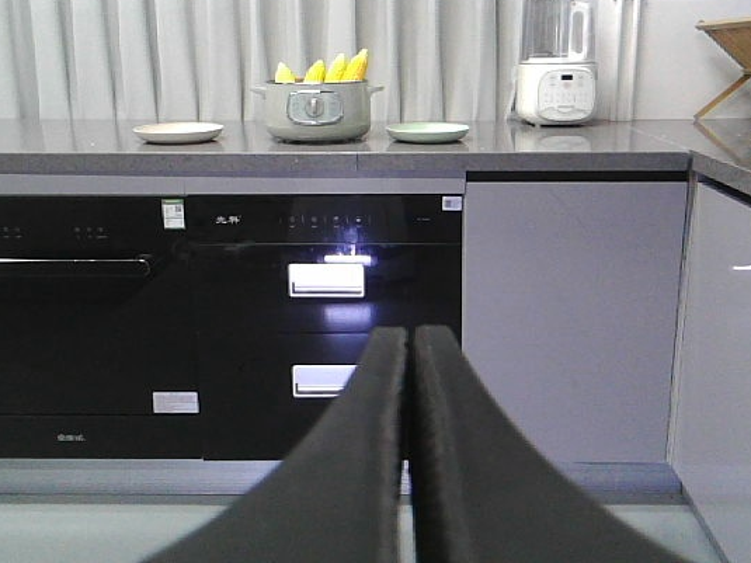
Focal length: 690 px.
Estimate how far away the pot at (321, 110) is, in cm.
154.9
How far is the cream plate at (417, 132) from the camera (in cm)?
159.2
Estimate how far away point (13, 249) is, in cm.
150.9
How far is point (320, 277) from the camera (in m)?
1.523
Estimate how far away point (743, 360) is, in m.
1.230
